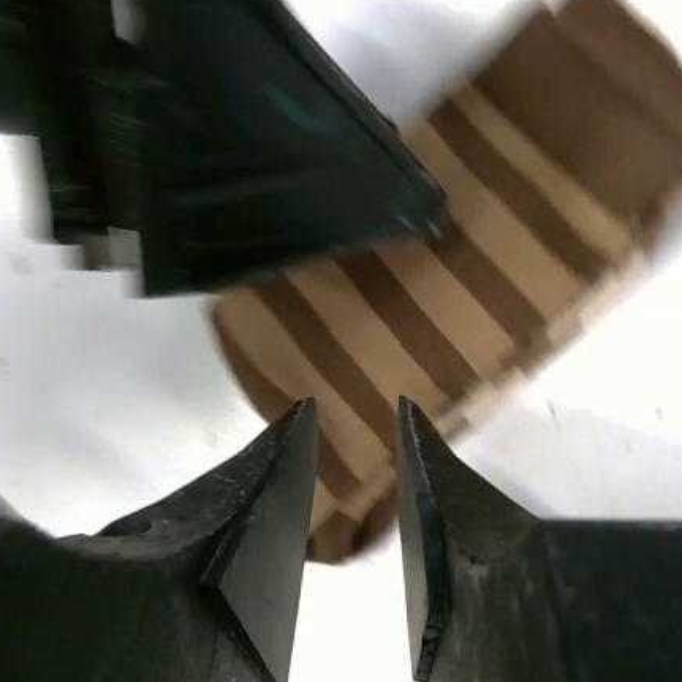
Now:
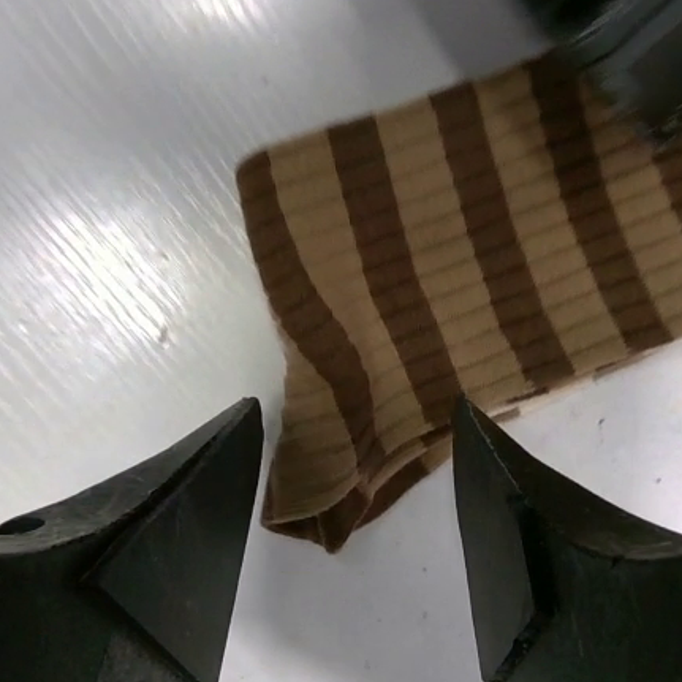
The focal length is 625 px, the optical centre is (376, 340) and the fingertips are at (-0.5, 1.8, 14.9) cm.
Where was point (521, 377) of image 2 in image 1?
[437, 390]
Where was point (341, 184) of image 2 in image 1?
[276, 317]
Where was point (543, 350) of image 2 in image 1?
[446, 362]
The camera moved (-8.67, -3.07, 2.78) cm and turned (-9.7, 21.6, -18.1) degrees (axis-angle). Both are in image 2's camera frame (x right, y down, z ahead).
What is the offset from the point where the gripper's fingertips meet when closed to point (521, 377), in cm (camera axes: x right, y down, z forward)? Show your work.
In image 1: (437, 390)
Lens distortion: small
Without the rotation = (437, 390) rotated by (9.7, -21.6, 18.1) degrees = (198, 263)
Disparity in x = 198 - 521 = -323 px
Pixels from centre = 198 - 376 = -178 px
Depth = (focal length · move right - pixels from centre · move ahead) / disparity = (625 · (-8.67) - (-178) · 2.78) / (-323) = (-5418.75 - (-494.84)) / (-323) = -4923.91 / (-323) = 15.2 cm
Right of the camera = (x - centre x) · depth / focal length = (521 - 376) · 15.2 / 625 = 3.5 cm
Down from the camera = (y - centre y) · depth / focal length = (377 - 340) · 15.2 / 625 = 0.9 cm
From the fingertips = (right, down, depth) - fingertips = (3.5, 0.9, 15.2) - (-0.5, 1.8, 14.9) = (4.0, -0.9, 0.3) cm
Between the fingers? maybe
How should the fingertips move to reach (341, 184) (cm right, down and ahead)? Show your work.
In image 1: (276, 317)
Lens distortion: small
Without the rotation = (276, 317) rotated by (9.7, -21.6, 18.1) degrees = (36, 121)
Disparity in x = 36 - 341 = -305 px
Pixels from centre = 36 - 376 = -340 px
Depth = (focal length · move right - pixels from centre · move ahead) / disparity = (625 · (-8.67) - (-340) · 2.78) / (-305) = (-5418.75 - (-945.2)) / (-305) = -4473.55 / (-305) = 14.7 cm
Right of the camera = (x - centre x) · depth / focal length = (341 - 376) · 14.7 / 625 = -0.8 cm
Down from the camera = (y - centre y) · depth / focal length = (184 - 340) · 14.7 / 625 = -3.7 cm
From the fingertips = (right, down, depth) - fingertips = (-0.8, -3.7, 14.7) - (-0.5, 1.8, 14.9) = (-0.3, -5.5, -0.2) cm
Between the fingers? no
